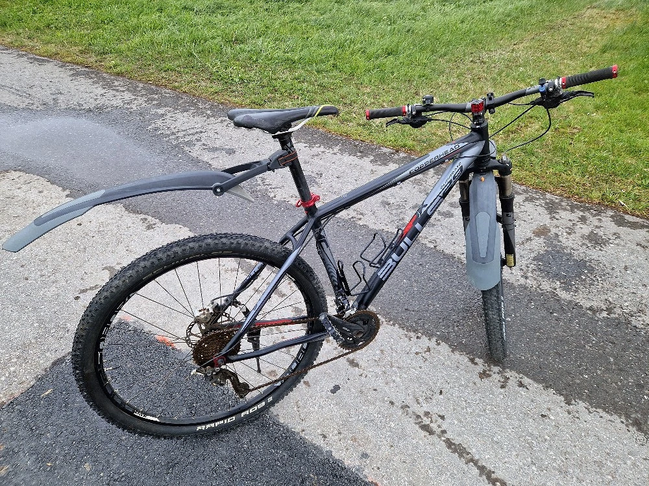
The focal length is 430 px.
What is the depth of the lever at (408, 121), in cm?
144.9
